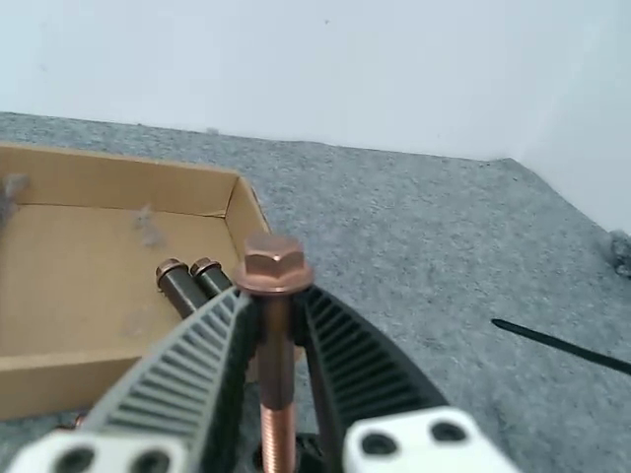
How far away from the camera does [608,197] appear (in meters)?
0.57

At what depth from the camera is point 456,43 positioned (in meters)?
0.50

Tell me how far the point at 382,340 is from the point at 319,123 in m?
0.43

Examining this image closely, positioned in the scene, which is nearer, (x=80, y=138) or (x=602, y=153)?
(x=80, y=138)

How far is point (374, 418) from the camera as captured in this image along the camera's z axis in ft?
0.26

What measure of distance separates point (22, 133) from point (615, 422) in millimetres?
509

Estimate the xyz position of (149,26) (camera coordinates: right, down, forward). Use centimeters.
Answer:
(-14.1, -18.0, 37.7)

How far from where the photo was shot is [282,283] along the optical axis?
11.6 centimetres

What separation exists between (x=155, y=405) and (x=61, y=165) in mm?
263

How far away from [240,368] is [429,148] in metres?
0.54

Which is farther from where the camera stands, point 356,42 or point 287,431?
point 356,42

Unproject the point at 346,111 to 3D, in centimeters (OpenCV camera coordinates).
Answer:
(3.4, -14.5, 50.4)

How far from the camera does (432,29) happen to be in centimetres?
47.8

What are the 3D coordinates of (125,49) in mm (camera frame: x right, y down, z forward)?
(-163, -162, 383)

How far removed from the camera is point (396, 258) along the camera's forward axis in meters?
0.40

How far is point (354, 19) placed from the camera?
0.44 metres

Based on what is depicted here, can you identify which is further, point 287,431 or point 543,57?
point 543,57

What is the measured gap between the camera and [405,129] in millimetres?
552

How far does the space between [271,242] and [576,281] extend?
0.44 meters

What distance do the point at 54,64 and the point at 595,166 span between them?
0.62 metres

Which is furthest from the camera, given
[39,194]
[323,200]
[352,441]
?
[323,200]

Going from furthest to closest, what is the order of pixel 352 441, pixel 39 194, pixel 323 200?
pixel 323 200, pixel 39 194, pixel 352 441

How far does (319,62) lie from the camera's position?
1.494 ft
